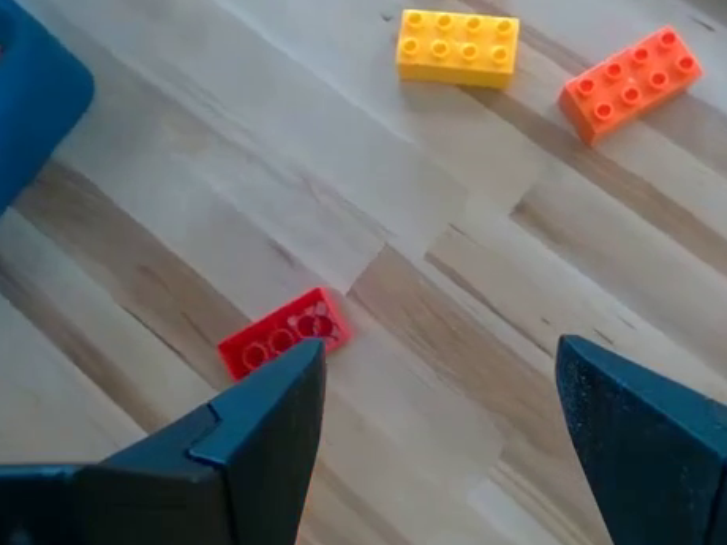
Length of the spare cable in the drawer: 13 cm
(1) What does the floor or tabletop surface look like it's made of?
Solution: It looks like wood, or a wood-effect laminate.
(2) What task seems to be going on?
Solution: The gripper seems to be about to pick up toy bricks.
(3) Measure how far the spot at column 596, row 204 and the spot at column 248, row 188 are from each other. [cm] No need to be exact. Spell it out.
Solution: twenty centimetres
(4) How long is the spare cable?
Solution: The spare cable is 13 cm long.
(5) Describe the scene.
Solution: Three toy building bricks, one yellow, one orange and one red, lie spread out on a wood-patterned surface. Part of a blue object shows at the upper left, and two dark gripper fingers reach in from the bottom. The red brick is tipped so its hollow underside shows, while the other two have their studs in view.
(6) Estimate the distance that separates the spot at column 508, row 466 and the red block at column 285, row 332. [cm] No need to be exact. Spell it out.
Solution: fourteen centimetres
